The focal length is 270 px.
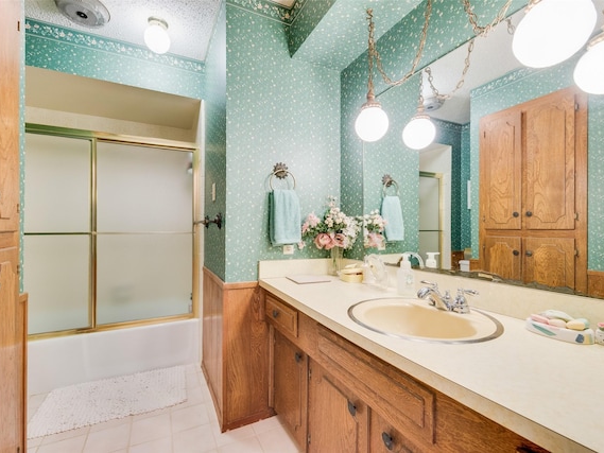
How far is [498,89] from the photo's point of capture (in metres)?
1.08

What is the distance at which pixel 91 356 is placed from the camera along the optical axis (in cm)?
203

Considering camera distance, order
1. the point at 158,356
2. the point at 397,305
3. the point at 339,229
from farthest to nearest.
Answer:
the point at 158,356 > the point at 339,229 > the point at 397,305

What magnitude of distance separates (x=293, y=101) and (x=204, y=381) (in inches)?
84.4

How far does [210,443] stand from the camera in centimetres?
144

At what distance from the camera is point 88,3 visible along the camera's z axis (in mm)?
1646

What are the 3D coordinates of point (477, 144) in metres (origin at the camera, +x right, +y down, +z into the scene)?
(0.74, -0.34, 1.16)

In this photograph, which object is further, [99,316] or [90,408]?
[99,316]

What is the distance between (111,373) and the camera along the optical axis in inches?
81.2

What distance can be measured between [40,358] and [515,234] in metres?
2.93

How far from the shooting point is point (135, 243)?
8.05 ft

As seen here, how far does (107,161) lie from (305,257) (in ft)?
6.57

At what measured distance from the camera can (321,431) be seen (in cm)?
115

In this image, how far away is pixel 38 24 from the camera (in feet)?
6.01

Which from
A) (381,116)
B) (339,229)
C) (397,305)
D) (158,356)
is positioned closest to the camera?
(397,305)

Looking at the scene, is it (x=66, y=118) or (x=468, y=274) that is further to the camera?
(x=66, y=118)

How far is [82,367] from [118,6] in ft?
8.35

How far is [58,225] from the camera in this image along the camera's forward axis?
2201 mm

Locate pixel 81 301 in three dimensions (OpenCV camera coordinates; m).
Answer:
(-1.92, 0.65, 2.28)

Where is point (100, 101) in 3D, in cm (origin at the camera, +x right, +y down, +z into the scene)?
(-173, -107, 226)

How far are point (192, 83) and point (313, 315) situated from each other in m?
2.23

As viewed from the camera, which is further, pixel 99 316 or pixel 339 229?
pixel 99 316

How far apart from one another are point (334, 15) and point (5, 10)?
1.31 metres
